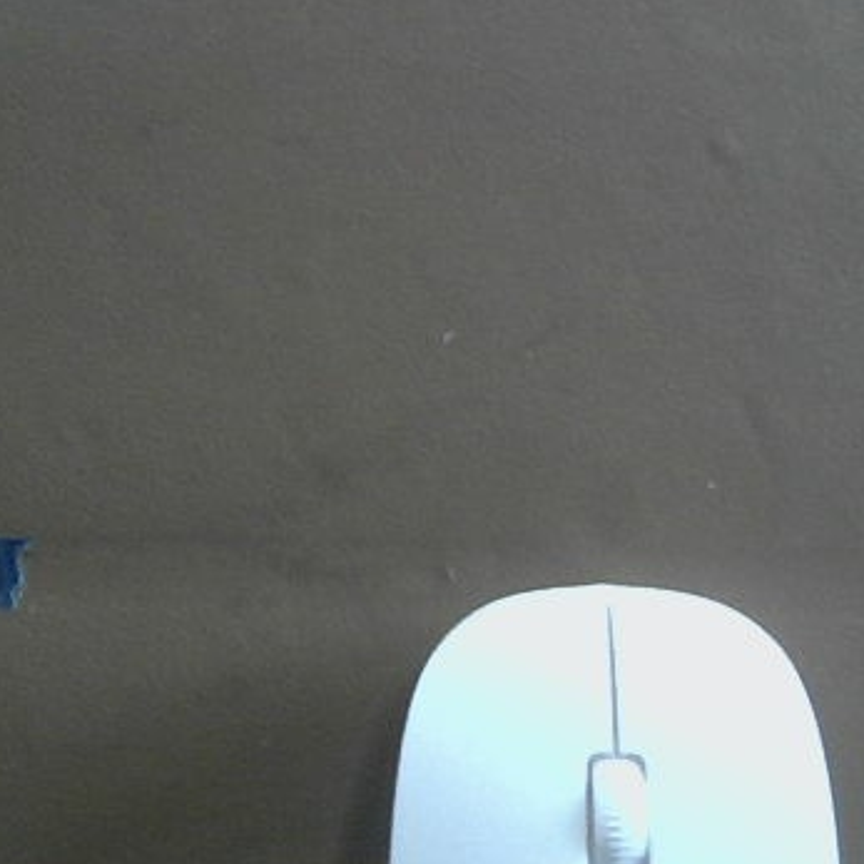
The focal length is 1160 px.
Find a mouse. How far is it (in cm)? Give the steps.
Location: (613, 783)
Edges: (397, 765), (825, 765)
Size in the image = 825 − 397 = 428 px
True size ≈ 5.4 cm
Distance = focal length × true size ÷ size in the image = 1160 × 5.4 ÷ 428 = 14.6 cm
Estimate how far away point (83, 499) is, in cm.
16.4
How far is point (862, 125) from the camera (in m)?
0.17
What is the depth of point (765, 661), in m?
0.15
